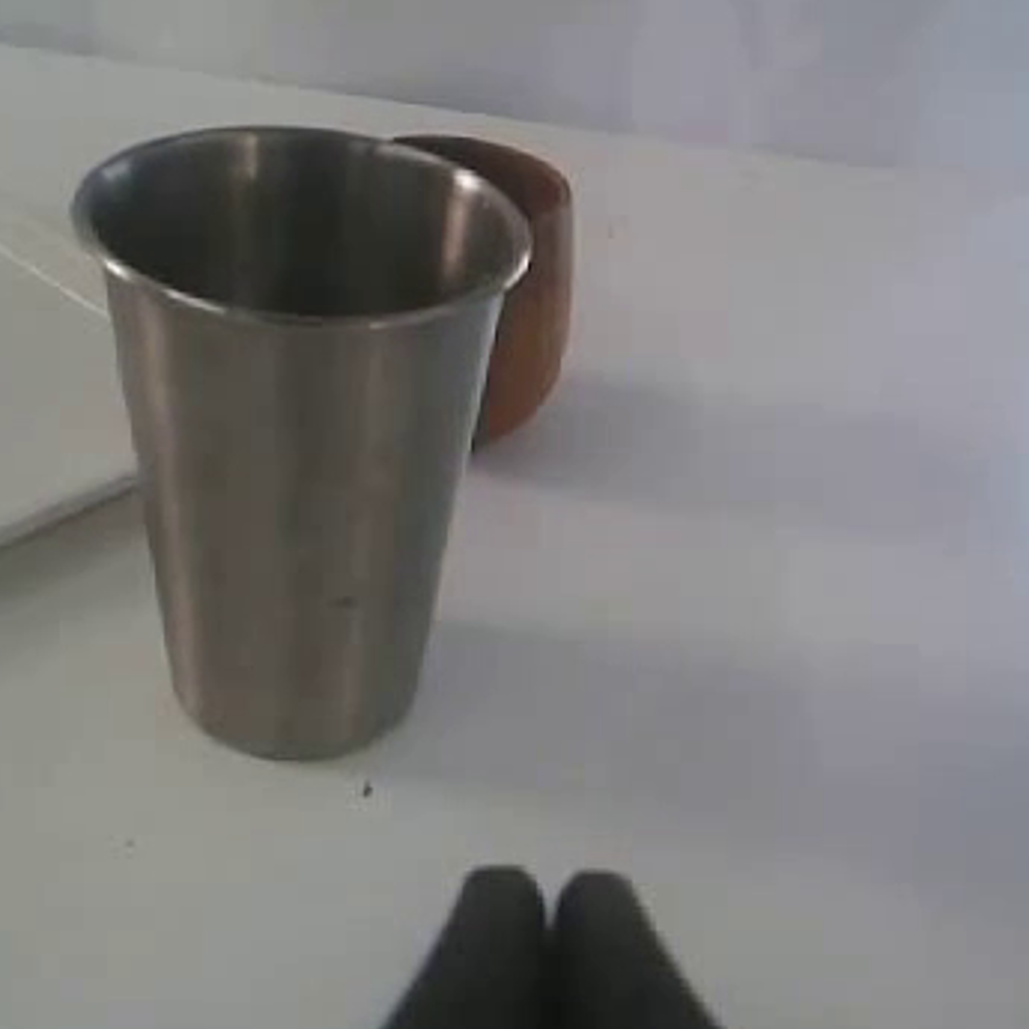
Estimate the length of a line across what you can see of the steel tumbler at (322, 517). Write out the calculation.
Real size ~ 14.1 cm
Endpoints: (322, 129), (322, 759)
Apparent size = 759 - 129 = 630 px
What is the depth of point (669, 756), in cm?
36.5
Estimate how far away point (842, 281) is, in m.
0.610
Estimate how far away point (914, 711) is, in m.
0.388
